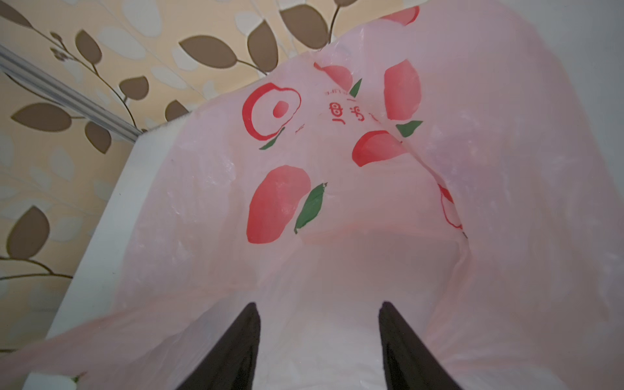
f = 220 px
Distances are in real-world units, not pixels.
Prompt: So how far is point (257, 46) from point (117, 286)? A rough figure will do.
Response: 531mm

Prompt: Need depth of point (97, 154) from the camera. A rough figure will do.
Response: 633mm

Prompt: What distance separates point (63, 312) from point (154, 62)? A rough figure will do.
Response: 543mm

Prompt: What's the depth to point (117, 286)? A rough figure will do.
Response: 417mm

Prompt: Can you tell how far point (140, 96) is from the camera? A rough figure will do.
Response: 592mm

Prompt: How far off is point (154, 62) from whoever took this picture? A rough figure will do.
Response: 508mm

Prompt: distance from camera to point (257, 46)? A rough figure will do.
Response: 471mm

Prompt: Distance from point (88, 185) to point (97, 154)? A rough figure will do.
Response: 89mm

